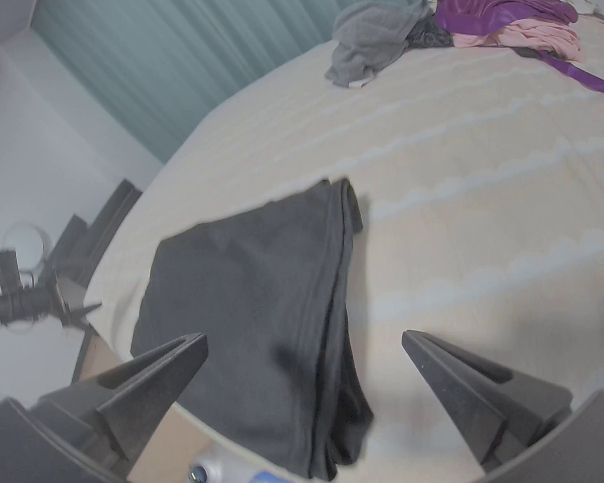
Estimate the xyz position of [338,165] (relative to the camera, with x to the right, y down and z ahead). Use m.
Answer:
(0.039, -0.082, 0.222)

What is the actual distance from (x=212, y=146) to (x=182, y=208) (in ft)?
0.929

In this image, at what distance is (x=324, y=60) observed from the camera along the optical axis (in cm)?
55.7

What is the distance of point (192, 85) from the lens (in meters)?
1.392

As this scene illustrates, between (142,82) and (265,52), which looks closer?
(265,52)

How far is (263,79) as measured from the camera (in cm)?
96.2

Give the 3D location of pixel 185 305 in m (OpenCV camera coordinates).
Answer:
(-0.124, 0.069, 0.209)

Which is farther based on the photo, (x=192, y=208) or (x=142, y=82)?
(x=142, y=82)

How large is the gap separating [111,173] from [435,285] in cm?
281.5

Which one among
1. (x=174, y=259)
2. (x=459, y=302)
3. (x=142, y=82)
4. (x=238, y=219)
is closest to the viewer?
(x=459, y=302)

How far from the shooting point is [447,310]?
0.105m

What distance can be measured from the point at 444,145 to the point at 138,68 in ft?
7.681

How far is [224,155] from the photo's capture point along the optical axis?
45.8 cm

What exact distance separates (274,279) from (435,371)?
0.416 ft

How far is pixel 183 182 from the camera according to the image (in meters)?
0.537

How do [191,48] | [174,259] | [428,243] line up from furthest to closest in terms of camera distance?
[191,48] → [174,259] → [428,243]

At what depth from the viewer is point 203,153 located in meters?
0.596

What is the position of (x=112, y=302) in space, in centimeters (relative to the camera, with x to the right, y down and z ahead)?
(-45.3, 15.2, 39.8)

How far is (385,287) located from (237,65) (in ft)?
5.947

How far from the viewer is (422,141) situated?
17.7 cm

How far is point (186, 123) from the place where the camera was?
171.7cm

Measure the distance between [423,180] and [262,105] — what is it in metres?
0.578

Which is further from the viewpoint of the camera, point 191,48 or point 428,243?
point 191,48
